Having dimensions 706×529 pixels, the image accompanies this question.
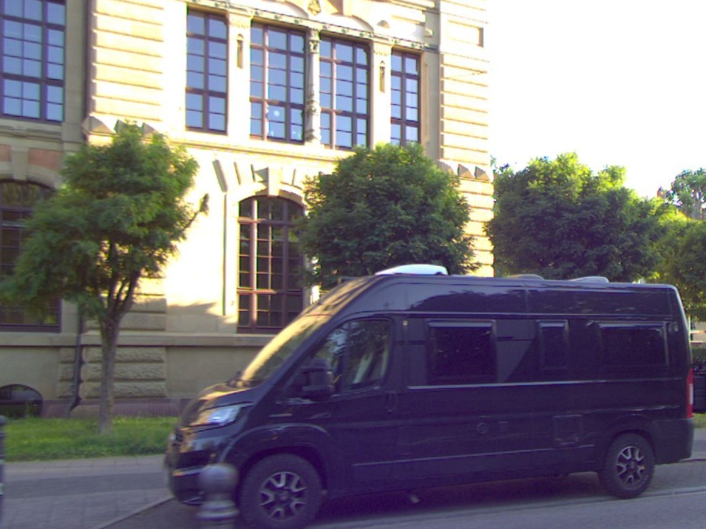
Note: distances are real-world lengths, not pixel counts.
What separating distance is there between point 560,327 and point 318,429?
2944 mm

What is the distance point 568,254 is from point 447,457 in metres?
9.46

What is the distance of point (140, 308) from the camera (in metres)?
18.5

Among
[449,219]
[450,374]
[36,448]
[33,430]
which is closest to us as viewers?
[450,374]

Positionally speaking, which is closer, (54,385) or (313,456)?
(313,456)

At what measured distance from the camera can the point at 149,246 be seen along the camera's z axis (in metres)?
14.2

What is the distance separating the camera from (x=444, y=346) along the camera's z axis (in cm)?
937

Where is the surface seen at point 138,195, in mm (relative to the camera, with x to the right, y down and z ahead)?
(-3453, -1060, 12906)

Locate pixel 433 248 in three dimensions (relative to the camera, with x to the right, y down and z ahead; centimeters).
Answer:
(159, -30, 1423)

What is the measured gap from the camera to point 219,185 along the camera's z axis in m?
19.5

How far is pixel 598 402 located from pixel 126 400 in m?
12.8

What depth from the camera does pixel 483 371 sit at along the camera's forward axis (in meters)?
7.41

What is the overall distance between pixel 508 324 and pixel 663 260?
12.3 metres

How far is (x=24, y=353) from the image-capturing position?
60.9 feet

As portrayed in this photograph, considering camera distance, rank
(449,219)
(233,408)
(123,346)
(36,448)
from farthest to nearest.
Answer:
(123,346) > (449,219) > (36,448) > (233,408)

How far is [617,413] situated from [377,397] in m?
3.00

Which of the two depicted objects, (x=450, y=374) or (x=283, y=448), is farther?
(x=450, y=374)

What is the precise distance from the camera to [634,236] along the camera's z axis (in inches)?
606

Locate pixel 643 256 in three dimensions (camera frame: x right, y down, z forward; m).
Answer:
(6.65, -0.22, 15.99)

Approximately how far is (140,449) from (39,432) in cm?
207

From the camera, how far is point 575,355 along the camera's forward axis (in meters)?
7.84

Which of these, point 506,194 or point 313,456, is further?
point 506,194

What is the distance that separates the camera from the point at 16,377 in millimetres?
18421
